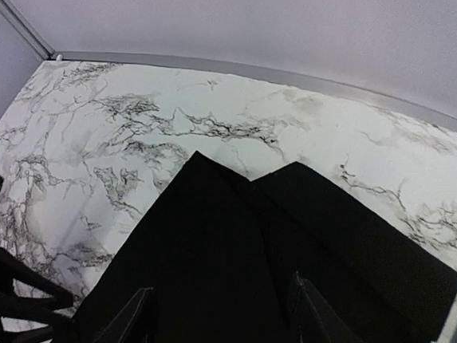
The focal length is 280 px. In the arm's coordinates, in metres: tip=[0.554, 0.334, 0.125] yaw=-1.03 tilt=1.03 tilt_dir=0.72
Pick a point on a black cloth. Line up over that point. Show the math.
Black cloth: at (222, 242)
Where the gripper would land: (255, 305)
Error right in the image ≈ -0.023 m
Error up in the image ≈ 0.050 m
Image right, in the arm's axes = (cos(yaw), sin(yaw)) = (cos(-1.03), sin(-1.03)) = (0.515, -0.857)
Image up, in the arm's axes = (-sin(yaw), cos(yaw)) = (0.857, 0.515)
Move = error right × image right + error up × image up = -0.023 × (0.515, -0.857) + 0.050 × (0.857, 0.515) = (0.031, 0.045) m
Goal = tip + move = (0.554, 0.334) + (0.031, 0.045) = (0.585, 0.379) m
Distance to move = √(0.031² + 0.045²) = 0.055 m
Lined up to begin with (within 0.02 m)? 0.055 ≥ 0.02, so no
